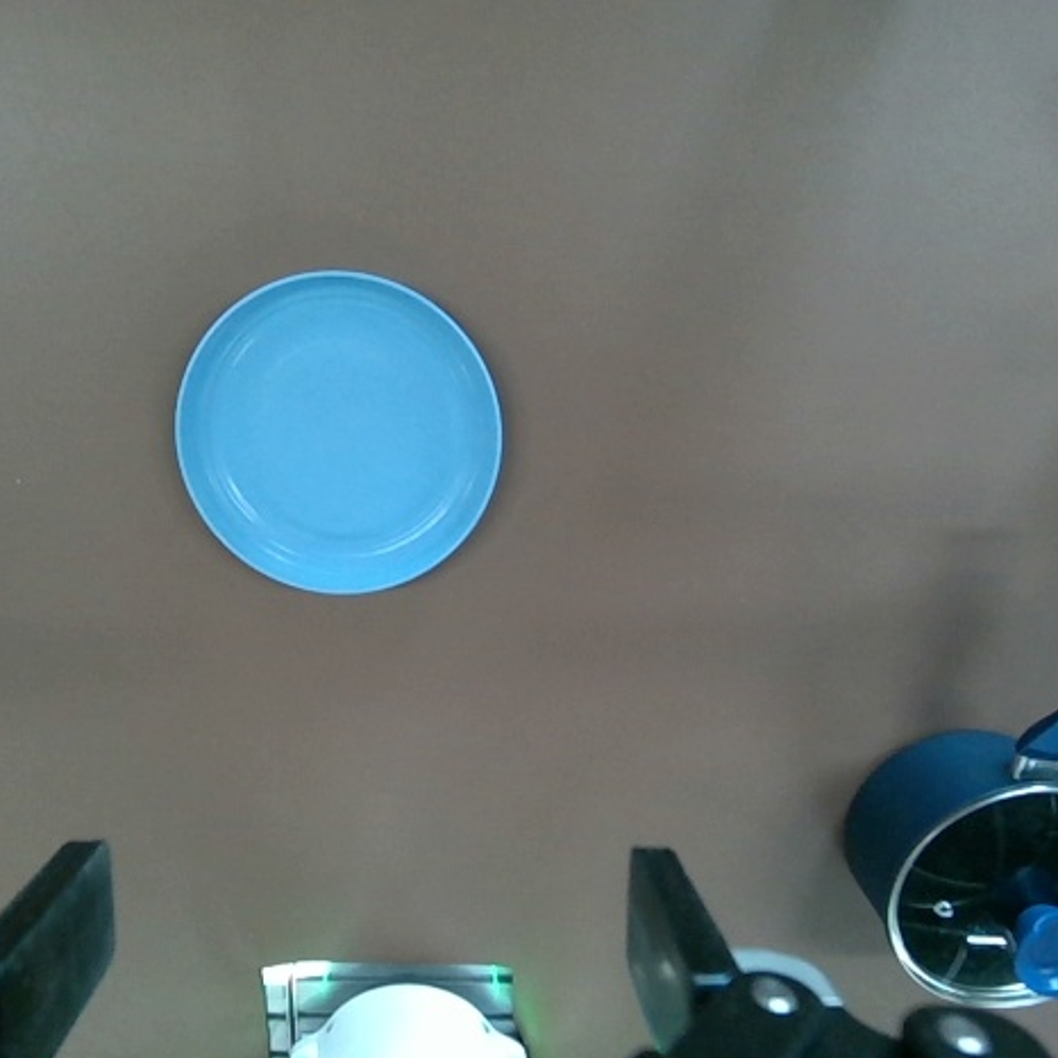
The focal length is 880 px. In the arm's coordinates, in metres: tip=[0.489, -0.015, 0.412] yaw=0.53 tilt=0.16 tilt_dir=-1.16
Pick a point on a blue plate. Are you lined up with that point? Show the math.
Blue plate: pixel (337, 425)
Spot straight below the gripper: (425, 463)
Error right in the image: about -0.055 m
Error up in the image: about 0.025 m
Image right, in the arm's axes = (cos(yaw), sin(yaw)) = (cos(0.53), sin(0.53)) = (0.863, 0.506)
Image up, in the arm's axes = (-sin(yaw), cos(yaw)) = (-0.506, 0.863)
Move = error right * image right + error up * image up = -0.055 * (0.863, 0.506) + 0.025 * (-0.506, 0.863) = (-0.060, -0.006) m
Target = tip + move = (0.489, -0.015) + (-0.060, -0.006) = (0.429, -0.021) m
Distance to move = sqrt((-0.060)^2 + (-0.006)^2) = 0.060 m
Lined up (within 0.02 m)? 0.060 >= 0.02, so no
